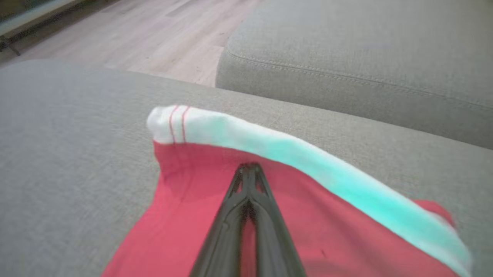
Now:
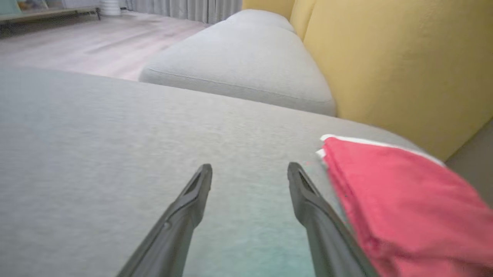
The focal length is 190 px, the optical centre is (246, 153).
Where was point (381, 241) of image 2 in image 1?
out of view
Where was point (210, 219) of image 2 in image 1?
out of view
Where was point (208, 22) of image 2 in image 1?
out of view
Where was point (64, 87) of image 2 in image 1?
[115, 132]
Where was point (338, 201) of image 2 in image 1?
out of view
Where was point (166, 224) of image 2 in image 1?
on the gripper
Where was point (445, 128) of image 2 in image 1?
out of view
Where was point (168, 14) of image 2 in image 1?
out of view
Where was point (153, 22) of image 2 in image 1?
out of view
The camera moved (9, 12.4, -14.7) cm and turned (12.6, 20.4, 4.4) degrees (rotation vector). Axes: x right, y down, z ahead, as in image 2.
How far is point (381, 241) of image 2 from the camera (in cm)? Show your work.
Same point in image 1: out of view, so can't triangulate
Depth by eye ≈ 13.1 cm
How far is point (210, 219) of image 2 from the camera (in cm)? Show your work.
Same point in image 1: out of view, so can't triangulate
Depth by eye ≈ 14.9 cm
